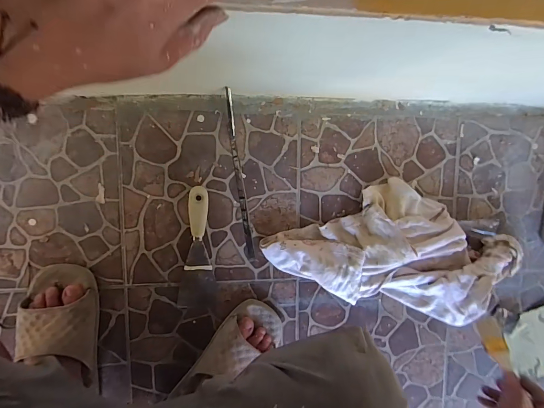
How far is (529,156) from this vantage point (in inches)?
23.52

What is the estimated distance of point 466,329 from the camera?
2.020 ft

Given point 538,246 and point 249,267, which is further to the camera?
point 538,246

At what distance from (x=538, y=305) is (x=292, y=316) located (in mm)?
505

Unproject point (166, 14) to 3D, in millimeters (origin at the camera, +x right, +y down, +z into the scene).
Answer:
(-57, -103, 170)

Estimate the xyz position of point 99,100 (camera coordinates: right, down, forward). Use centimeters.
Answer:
(-27.5, -16.6, 50.2)

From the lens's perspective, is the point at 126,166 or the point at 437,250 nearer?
the point at 126,166

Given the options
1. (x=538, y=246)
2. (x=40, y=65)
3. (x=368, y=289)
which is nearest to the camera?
(x=40, y=65)

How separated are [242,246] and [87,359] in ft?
1.011

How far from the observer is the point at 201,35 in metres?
0.212

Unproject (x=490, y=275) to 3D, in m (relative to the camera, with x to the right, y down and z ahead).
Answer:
(0.376, 0.124, 0.541)

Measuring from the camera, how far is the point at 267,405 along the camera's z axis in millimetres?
253

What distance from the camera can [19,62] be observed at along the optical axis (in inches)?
6.15

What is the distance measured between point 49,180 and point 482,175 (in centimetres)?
75.7

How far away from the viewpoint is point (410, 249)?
1.685ft

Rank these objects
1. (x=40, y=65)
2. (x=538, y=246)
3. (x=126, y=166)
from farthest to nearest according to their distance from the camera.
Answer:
(x=538, y=246)
(x=126, y=166)
(x=40, y=65)

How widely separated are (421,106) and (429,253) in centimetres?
26.4

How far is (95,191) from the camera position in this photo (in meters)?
0.510

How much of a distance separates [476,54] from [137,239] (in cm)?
65.0

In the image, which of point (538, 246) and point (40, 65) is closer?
point (40, 65)

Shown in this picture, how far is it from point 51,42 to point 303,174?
0.429m

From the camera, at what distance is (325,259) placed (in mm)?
542

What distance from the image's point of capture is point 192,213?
20.39 inches
